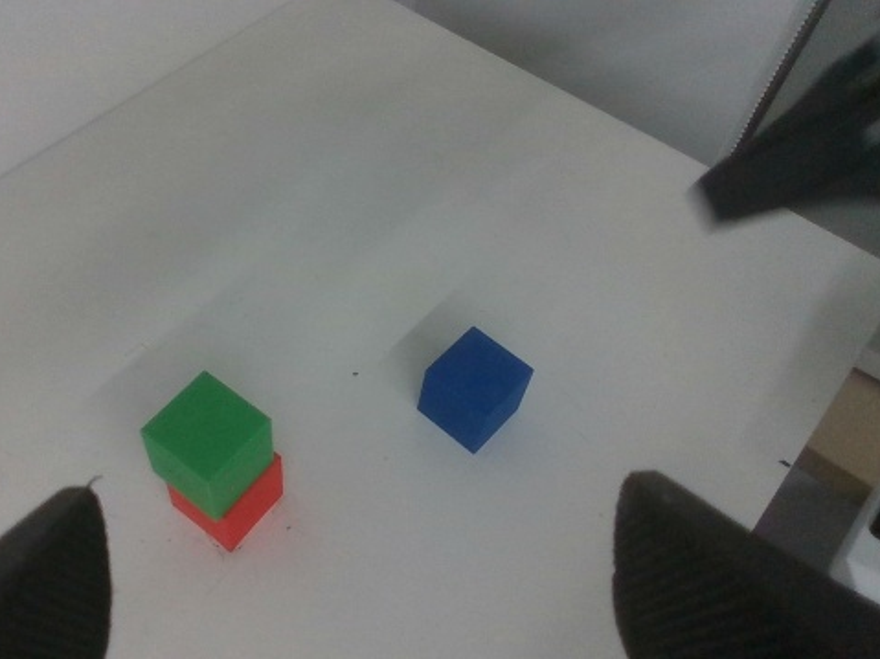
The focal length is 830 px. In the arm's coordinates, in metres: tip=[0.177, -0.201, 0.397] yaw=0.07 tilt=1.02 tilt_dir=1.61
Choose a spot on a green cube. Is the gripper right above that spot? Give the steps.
Green cube: pixel (208, 435)
Where the gripper would land: below the picture
Offset right in the picture ≈ -0.060 m
Offset up in the picture ≈ 0.174 m
Picture right, in the arm's axes = (cos(yaw), sin(yaw)) = (cos(0.07), sin(0.07)) = (0.998, 0.070)
Picture up, in the arm's axes = (-sin(yaw), cos(yaw)) = (-0.070, 0.998)
Move = offset right × picture right + offset up × picture up = -0.060 × (0.998, 0.070) + 0.174 × (-0.070, 0.998) = (-0.072, 0.169) m
Goal = tip + move = (0.177, -0.201) + (-0.072, 0.169) = (0.105, -0.032) m
Length of the move = √((-0.072)² + 0.169²) = 0.184 m
Lined up (within 0.02 m)? 0.184 ≥ 0.02, so no
